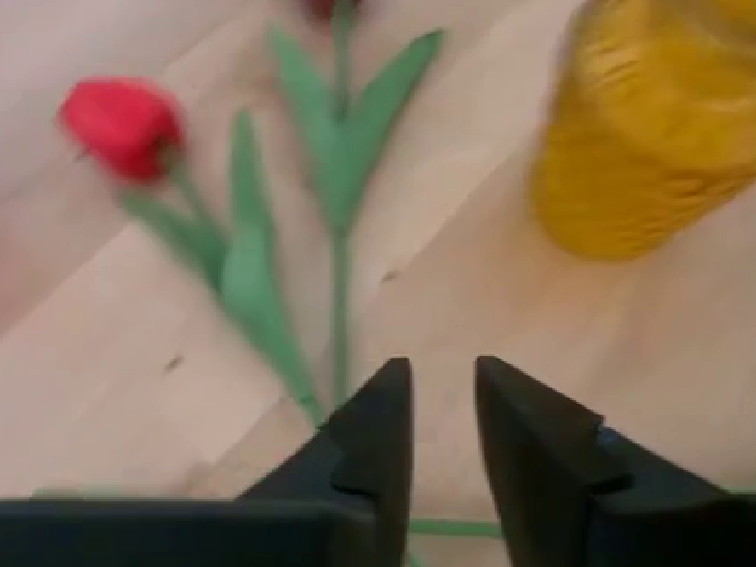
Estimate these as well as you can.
If y increases upward from the bottom of the image, is the y of the red tulip at (x=123, y=123) minus the y of the green stem at (x=337, y=303) negative or positive?
Positive.
Turn this picture upside down. Is the green stem at (x=337, y=303) then on the left or right of the red tulip at (x=123, y=123)?
Left.
If the green stem at (x=337, y=303) and the red tulip at (x=123, y=123) got mixed up and traded places, where would the green stem at (x=337, y=303) sit relative to the red tulip at (x=123, y=123) afterward, left or right?
Left.
